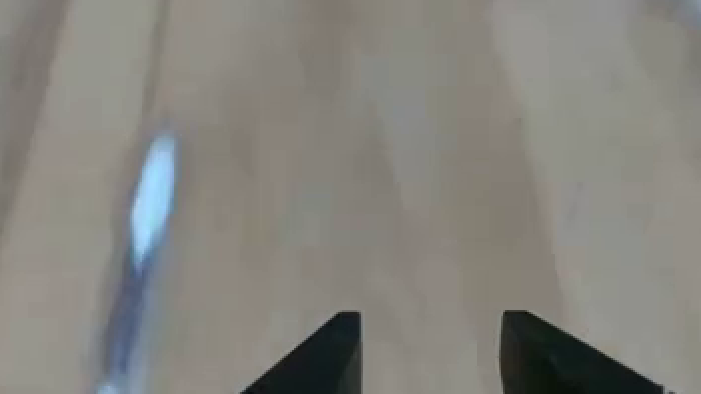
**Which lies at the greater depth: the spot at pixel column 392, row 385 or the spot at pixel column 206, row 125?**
The spot at pixel column 206, row 125

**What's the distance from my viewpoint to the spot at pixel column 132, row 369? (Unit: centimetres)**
About 23.0 cm

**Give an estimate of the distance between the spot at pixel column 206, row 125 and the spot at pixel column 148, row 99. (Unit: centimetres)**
About 3.0 cm

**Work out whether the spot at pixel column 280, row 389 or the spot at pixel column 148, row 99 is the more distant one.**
The spot at pixel column 148, row 99

